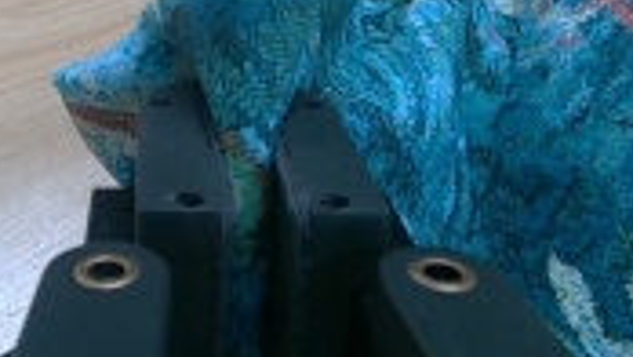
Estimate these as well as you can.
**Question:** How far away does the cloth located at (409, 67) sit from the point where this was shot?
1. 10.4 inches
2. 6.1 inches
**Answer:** 2

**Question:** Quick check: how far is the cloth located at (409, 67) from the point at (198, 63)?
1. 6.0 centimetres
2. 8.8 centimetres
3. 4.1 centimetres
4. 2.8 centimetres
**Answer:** 1

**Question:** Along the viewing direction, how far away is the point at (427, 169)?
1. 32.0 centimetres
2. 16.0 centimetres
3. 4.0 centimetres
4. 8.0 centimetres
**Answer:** 2

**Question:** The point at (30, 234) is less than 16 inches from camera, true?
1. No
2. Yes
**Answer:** 2

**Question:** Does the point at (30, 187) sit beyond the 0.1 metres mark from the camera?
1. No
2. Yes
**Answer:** 2

